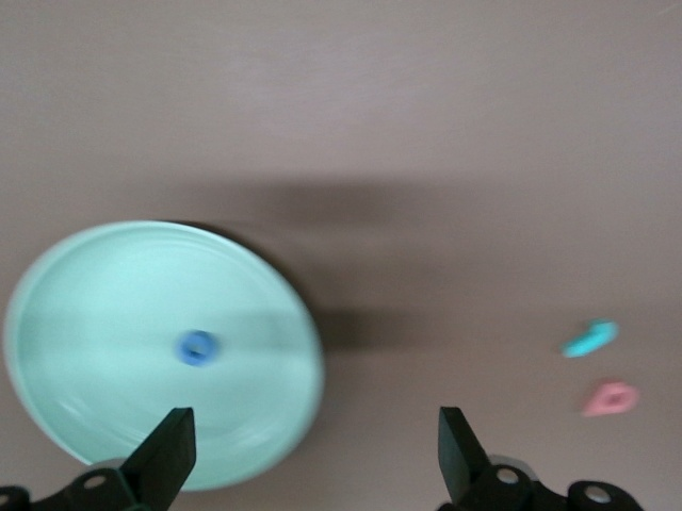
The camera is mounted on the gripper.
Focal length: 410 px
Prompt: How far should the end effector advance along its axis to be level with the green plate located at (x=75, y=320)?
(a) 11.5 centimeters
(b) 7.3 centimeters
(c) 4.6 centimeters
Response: a

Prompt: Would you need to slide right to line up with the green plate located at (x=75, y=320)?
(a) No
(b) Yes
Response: a

